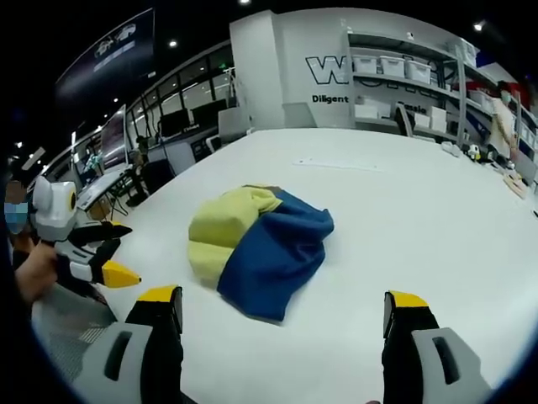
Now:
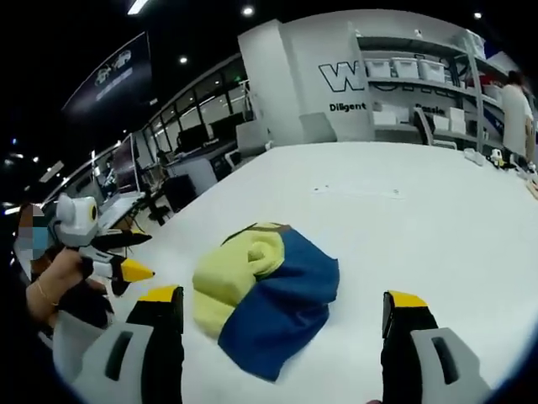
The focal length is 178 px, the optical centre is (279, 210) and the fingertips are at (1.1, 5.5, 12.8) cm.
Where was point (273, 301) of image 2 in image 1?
[274, 235]
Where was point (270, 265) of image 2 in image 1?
[270, 204]
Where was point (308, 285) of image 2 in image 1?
[306, 220]
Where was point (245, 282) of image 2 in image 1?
[248, 217]
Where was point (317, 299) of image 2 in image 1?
[315, 233]
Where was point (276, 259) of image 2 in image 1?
[274, 200]
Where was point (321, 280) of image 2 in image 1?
[316, 219]
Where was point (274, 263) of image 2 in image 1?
[273, 202]
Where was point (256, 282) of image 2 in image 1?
[259, 216]
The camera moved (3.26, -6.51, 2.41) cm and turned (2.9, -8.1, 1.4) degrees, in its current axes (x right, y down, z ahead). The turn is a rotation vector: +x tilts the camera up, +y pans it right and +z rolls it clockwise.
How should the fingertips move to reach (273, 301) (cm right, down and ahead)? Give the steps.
Same point in image 1: (274, 235)
Lens distortion: too large to triangulate
Depth by eye ≈ 18.7 cm
Right of the camera ≈ -0.6 cm
Down from the camera ≈ 10.6 cm
From the fingertips = (right, down, depth) − fingertips = (-0.6, 10.6, 18.7) − (1.1, 5.5, 12.8) = (-1.7, 5.1, 5.9) cm
Between the fingers? no
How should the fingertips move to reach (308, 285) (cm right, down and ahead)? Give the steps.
Same point in image 1: (306, 220)
Lens distortion: too large to triangulate
Depth by eye ≈ 19.2 cm
Right of the camera ≈ 3.4 cm
Down from the camera ≈ 8.8 cm
From the fingertips = (right, down, depth) − fingertips = (3.4, 8.8, 19.2) − (1.1, 5.5, 12.8) = (2.3, 3.3, 6.4) cm
Between the fingers? no
